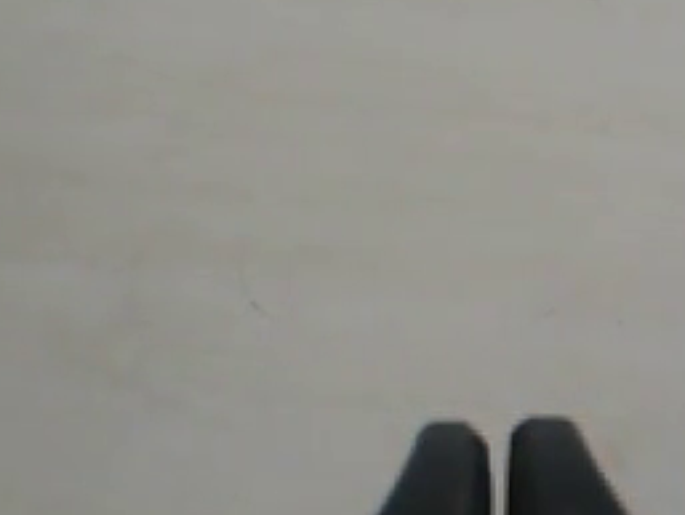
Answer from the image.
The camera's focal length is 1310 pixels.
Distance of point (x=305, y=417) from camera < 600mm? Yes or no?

Yes.

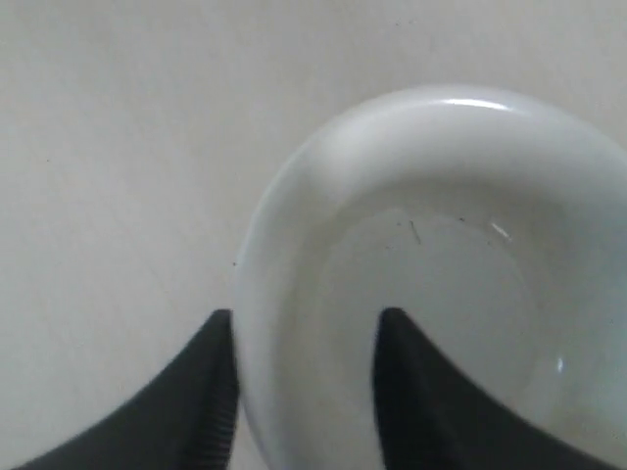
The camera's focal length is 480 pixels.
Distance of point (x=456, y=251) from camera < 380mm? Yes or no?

Yes.

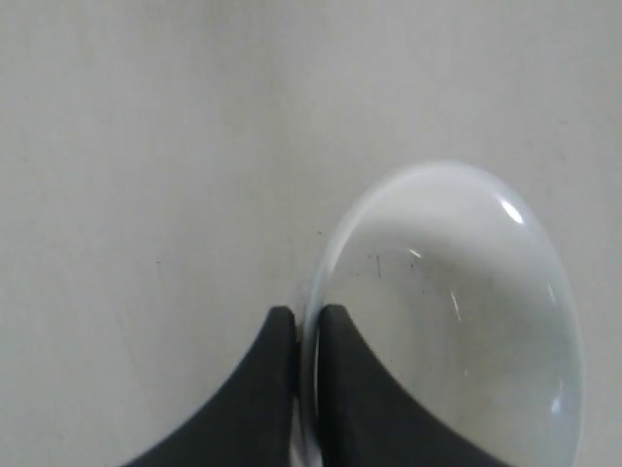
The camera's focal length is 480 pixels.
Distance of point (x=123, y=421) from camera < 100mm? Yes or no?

No.

